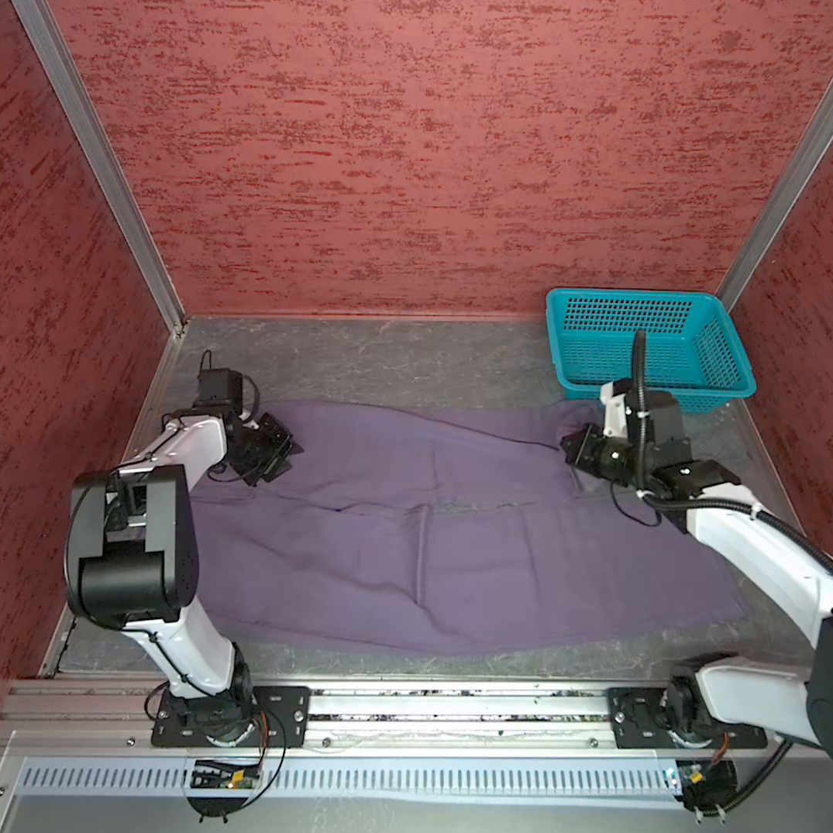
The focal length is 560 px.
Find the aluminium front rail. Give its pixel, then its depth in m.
(37, 717), 0.764 m
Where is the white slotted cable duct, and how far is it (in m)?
(32, 777), 0.715 m
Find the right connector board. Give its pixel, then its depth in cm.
(708, 787), 71.7 cm
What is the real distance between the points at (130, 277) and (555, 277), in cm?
85.8
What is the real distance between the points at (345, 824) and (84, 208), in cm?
98.6
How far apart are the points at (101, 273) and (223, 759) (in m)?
0.792
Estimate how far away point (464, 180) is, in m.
1.002
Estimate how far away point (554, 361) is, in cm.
103.4
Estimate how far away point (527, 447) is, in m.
1.039
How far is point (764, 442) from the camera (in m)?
1.101
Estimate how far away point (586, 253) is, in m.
1.132
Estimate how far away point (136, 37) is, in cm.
83.1
